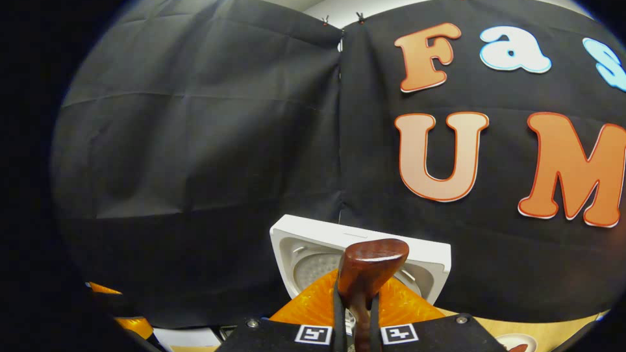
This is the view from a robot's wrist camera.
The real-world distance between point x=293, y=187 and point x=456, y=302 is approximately 75.0 cm.
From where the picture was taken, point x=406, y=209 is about 59.8 cm away.
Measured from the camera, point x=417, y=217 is 55.9 cm away.
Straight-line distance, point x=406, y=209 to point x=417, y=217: 4.9 cm.
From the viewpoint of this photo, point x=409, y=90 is 56.5 cm away.
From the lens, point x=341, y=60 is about 88.3 cm away.
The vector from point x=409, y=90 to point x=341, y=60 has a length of 49.6 cm.
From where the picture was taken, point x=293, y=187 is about 81.3 cm away.
